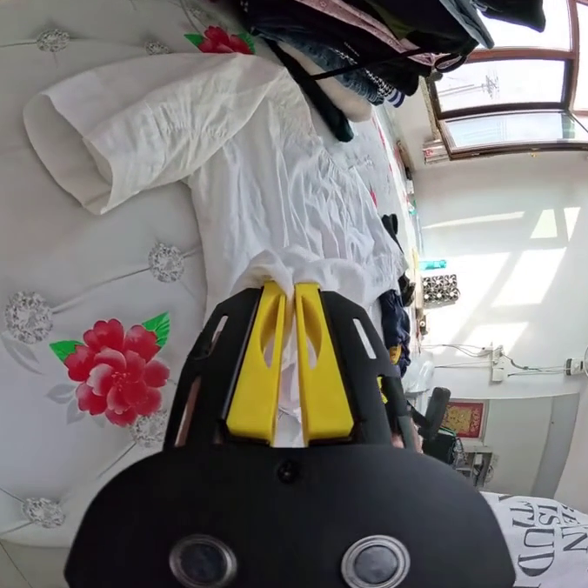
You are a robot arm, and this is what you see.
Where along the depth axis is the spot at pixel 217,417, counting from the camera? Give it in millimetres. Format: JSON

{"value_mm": 64}

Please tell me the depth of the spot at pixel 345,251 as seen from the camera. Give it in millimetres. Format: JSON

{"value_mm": 626}

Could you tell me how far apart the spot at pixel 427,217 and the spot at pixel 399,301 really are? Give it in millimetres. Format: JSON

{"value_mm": 2392}

